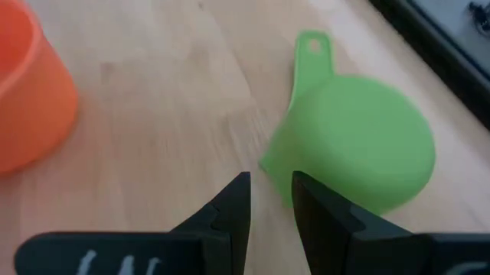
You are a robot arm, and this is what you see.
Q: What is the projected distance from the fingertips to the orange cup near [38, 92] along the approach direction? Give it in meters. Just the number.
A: 0.010
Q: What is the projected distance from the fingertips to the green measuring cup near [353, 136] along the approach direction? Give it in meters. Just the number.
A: 0.008
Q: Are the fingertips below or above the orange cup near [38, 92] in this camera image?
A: below
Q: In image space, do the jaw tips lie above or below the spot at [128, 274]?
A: above
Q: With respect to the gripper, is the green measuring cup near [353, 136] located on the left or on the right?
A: right
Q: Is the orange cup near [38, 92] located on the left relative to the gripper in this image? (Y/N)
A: Y
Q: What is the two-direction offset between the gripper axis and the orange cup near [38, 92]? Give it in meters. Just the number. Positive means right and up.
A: -0.099, 0.037
